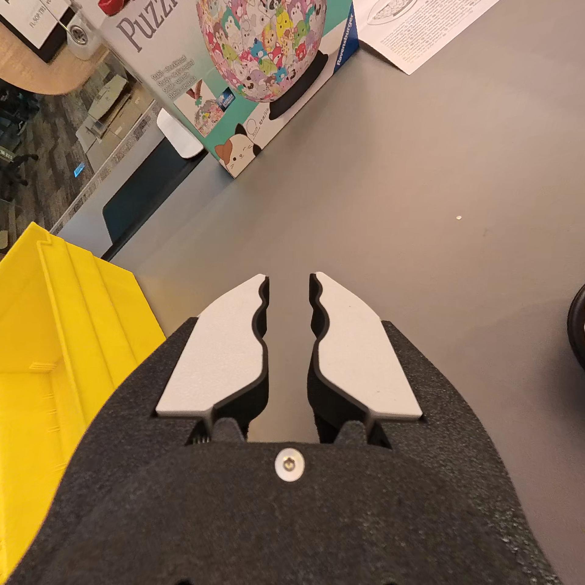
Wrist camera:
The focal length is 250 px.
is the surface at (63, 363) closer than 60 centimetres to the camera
Yes

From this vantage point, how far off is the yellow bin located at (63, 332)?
Depth: 16.5 centimetres.

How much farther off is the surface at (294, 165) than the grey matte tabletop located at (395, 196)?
That's about 5.5 centimetres.

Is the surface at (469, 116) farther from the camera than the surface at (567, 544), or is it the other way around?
Farther: the surface at (469, 116)

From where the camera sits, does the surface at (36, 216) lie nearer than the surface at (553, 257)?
No

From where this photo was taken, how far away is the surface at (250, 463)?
About 4.9 centimetres.

